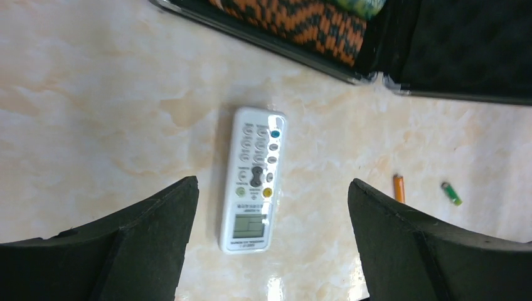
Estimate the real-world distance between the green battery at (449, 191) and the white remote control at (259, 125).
Roughly 30.0 centimetres.
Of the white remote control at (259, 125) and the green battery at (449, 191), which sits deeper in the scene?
The green battery is further.
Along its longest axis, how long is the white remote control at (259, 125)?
Somewhere around 13.1 centimetres.
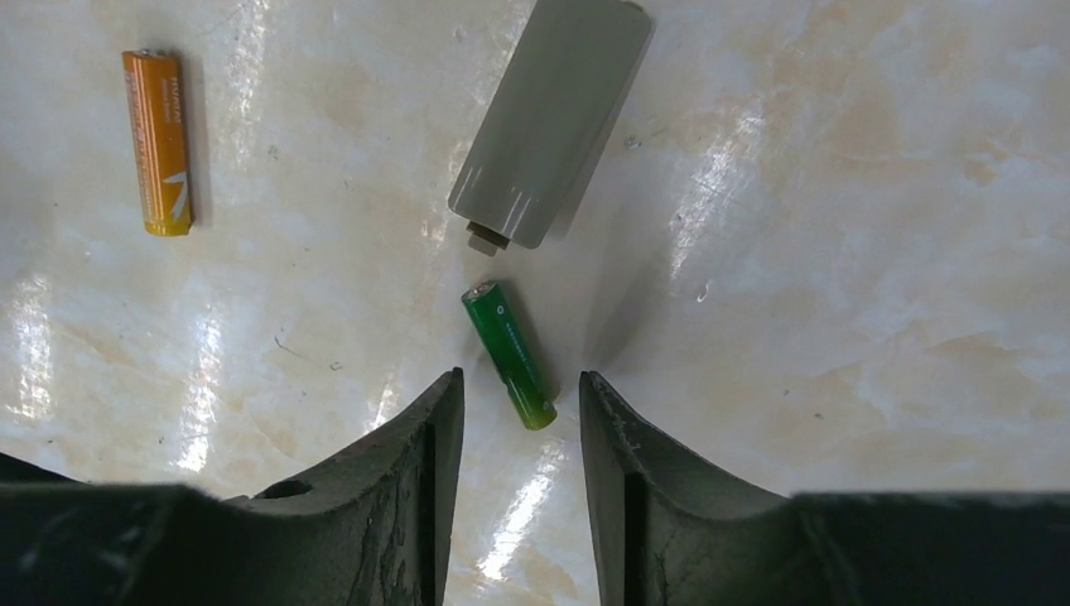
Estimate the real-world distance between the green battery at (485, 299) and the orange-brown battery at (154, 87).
Roughly 9.0 centimetres.
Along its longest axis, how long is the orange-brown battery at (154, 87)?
Somewhere around 4.3 centimetres.
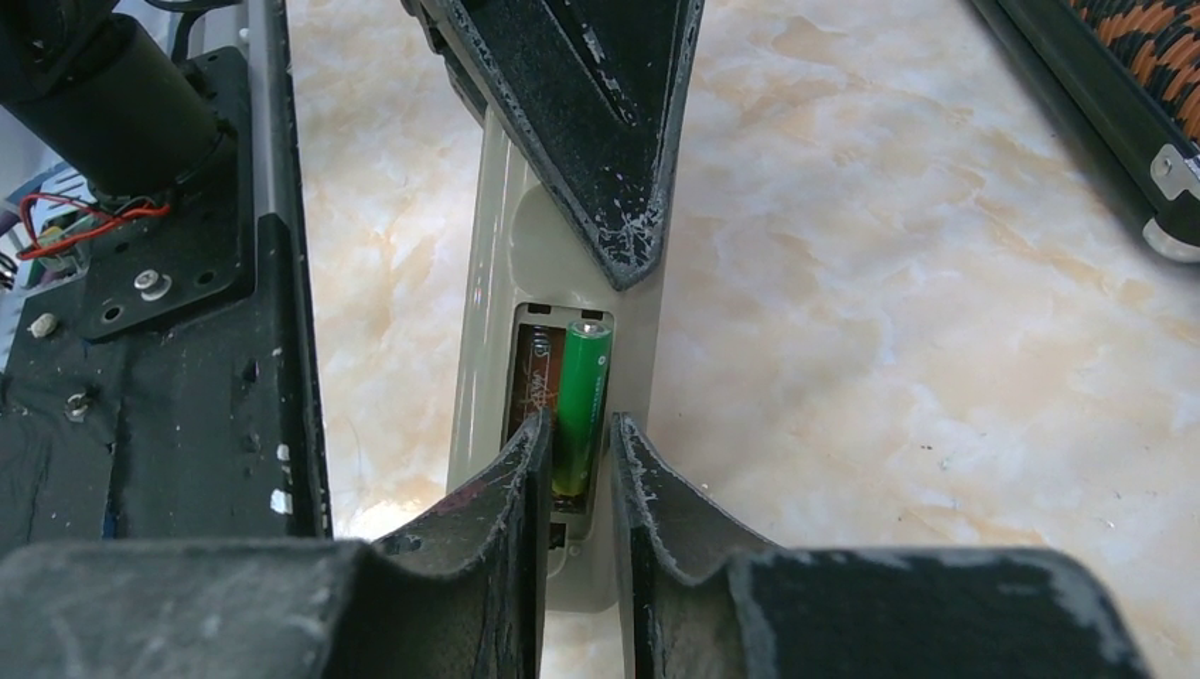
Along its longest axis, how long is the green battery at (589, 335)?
Somewhere around 4.4 centimetres.
